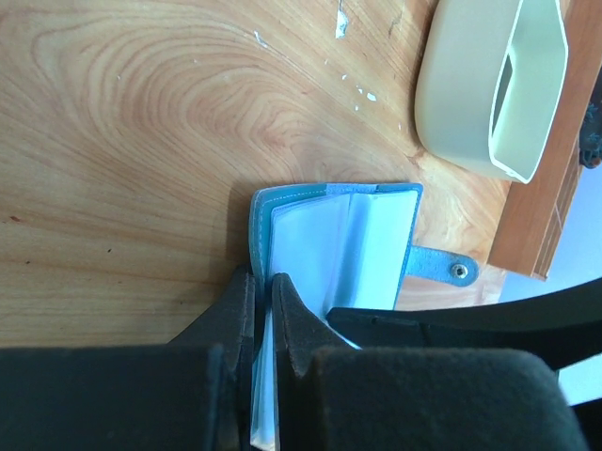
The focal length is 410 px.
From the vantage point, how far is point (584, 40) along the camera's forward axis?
48.3 cm

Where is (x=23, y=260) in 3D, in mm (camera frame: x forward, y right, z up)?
(87, -63, -8)

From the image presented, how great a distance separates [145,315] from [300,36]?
0.11m

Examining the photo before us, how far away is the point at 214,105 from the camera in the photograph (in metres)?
0.12

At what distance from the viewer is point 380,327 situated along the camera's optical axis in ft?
0.59

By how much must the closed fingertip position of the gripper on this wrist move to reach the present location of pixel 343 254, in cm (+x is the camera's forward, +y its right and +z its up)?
(4.9, 3.3, 0.6)

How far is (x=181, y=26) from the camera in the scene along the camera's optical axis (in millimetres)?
105

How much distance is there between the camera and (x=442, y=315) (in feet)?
0.56

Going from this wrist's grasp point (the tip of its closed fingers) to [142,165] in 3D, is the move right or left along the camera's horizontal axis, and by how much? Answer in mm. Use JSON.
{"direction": "left", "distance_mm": 30}

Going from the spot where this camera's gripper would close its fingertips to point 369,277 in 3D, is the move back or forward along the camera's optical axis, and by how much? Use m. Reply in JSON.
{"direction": "forward", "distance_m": 0.075}

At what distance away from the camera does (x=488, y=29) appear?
19.7 centimetres

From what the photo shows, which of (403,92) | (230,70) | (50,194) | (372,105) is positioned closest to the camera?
(50,194)

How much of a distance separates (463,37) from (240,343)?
0.628 ft

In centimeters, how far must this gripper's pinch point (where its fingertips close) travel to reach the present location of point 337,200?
5.2

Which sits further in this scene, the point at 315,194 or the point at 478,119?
the point at 478,119

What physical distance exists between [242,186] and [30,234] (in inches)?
2.67

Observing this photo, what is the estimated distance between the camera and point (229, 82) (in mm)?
123

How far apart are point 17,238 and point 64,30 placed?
0.05 m

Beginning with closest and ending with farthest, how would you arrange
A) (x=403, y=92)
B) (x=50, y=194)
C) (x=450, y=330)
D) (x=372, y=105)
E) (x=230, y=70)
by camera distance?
(x=50, y=194) → (x=230, y=70) → (x=450, y=330) → (x=372, y=105) → (x=403, y=92)

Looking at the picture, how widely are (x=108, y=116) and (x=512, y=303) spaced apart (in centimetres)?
15.3

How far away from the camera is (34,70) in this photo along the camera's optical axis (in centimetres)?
8.0

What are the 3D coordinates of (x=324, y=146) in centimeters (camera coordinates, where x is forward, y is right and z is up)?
(17.3, 1.0, 3.3)

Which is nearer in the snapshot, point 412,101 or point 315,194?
point 315,194

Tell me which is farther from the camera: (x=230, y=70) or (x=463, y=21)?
(x=463, y=21)

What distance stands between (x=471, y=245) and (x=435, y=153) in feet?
0.72

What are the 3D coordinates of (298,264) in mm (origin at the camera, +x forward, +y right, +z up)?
(166, -1, -16)

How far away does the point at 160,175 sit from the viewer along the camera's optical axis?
111 millimetres
